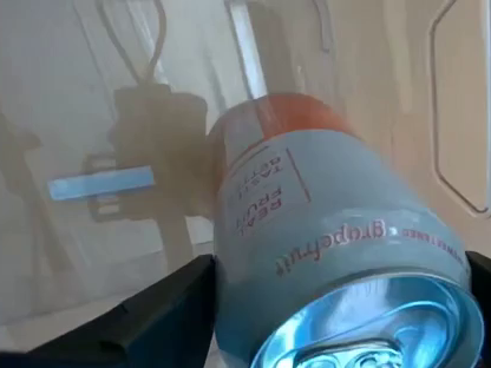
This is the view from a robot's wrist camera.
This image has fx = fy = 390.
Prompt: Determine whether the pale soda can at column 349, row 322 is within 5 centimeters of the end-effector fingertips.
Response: Yes

